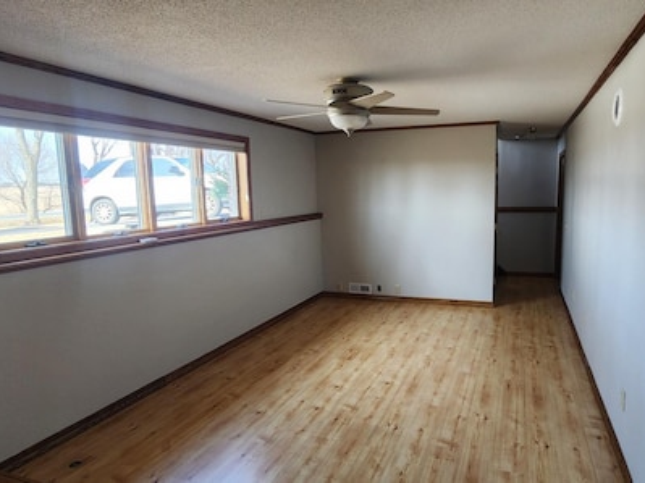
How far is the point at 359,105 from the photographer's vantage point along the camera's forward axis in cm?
275

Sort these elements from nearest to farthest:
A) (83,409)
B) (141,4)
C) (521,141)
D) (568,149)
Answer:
(141,4)
(83,409)
(568,149)
(521,141)

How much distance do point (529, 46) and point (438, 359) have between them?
2544mm

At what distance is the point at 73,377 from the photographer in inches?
113

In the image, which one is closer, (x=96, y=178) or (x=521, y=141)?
(x=96, y=178)

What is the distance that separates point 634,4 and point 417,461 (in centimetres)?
242

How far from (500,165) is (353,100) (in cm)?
466

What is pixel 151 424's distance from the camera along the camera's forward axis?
9.63ft

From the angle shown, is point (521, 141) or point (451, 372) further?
point (521, 141)

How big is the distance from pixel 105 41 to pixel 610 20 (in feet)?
7.80

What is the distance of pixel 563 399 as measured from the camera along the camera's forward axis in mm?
2760

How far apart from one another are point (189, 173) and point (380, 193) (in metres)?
2.37

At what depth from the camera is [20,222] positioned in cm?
270

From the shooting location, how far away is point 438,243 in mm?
5120

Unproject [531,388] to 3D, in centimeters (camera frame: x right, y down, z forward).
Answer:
(155, 109, 295)

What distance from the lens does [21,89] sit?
260 centimetres

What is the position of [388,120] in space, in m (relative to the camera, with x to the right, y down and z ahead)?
(0.73, -1.29, 4.46)

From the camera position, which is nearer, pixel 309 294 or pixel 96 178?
pixel 96 178

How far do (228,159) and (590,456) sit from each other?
3793 millimetres

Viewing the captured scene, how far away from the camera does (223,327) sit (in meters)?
4.10

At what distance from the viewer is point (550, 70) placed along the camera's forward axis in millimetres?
2506

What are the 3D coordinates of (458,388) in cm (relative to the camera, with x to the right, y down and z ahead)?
(103, 110, 306)

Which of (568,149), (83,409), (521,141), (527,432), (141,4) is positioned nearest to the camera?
(141,4)
